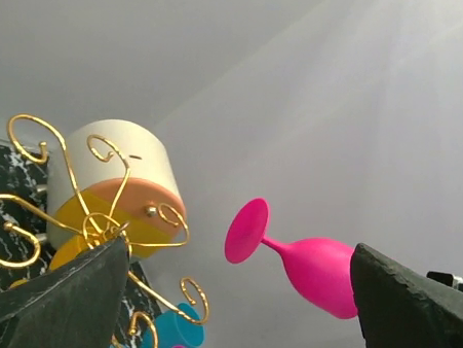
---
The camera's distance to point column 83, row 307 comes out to 104 millimetres.
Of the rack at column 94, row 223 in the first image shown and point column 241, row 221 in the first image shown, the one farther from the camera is point column 241, row 221 in the first image shown.
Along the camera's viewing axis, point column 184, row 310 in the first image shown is 712 millimetres out.
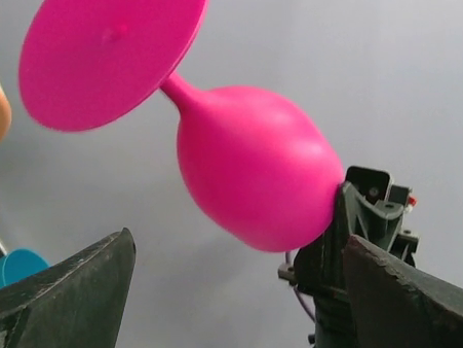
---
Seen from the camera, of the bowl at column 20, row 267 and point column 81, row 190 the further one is point column 81, row 190.
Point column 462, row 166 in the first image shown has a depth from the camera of 750 millimetres.
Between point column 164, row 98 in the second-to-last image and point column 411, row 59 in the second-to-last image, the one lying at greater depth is point column 164, row 98 in the second-to-last image.
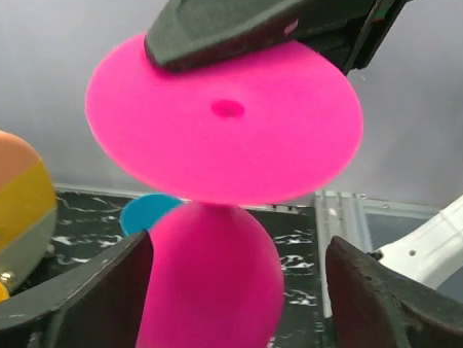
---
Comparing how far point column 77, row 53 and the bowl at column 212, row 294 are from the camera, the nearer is the bowl at column 212, row 294.
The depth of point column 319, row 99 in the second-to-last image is 617 millimetres.
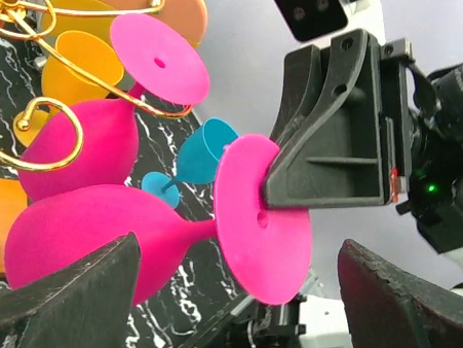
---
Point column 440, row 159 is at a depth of 292 millimetres.
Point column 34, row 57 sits 643 millimetres from the camera.
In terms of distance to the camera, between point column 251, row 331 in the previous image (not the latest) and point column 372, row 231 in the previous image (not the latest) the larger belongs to point column 372, row 231 in the previous image (not the latest).
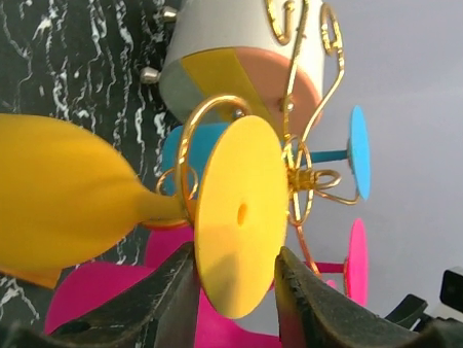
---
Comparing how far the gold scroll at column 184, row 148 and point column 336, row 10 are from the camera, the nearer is the gold scroll at column 184, row 148.
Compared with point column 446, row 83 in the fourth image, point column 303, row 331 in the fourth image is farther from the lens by 246 millimetres.
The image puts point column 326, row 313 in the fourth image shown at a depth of 531 millimetres.
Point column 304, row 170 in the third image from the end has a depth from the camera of 99 millimetres.
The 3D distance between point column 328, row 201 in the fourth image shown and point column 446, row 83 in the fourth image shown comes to 144 millimetres.
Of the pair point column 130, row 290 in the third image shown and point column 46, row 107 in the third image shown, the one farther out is point column 46, row 107 in the third image shown.
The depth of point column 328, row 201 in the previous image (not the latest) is 198 millimetres.
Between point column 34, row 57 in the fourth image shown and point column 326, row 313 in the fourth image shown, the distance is 584 millimetres.
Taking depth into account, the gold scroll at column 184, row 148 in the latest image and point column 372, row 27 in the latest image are 781 millimetres apart.
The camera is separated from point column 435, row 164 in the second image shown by 610 millimetres.
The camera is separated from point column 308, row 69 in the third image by 126 millimetres.
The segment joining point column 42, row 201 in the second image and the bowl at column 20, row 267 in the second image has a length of 242 millimetres.
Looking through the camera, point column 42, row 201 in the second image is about 703 millimetres away.
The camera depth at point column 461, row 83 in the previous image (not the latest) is 265 millimetres.
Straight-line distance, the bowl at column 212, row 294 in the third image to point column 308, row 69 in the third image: 91 millimetres.
